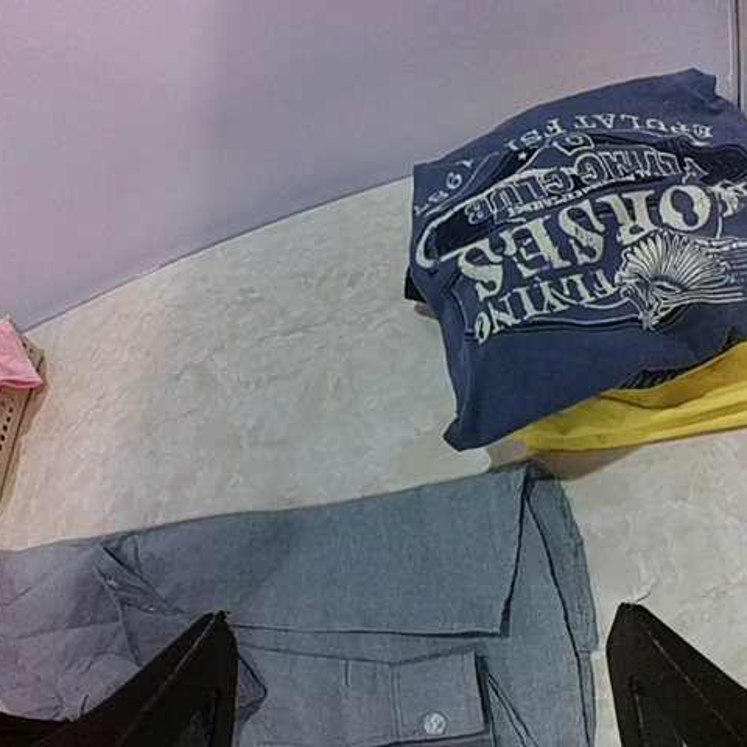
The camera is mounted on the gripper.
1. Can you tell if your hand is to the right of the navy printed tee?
no
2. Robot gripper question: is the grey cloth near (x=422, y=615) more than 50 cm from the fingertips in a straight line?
no
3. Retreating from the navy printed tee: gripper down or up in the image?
down
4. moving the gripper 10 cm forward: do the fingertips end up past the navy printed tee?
no
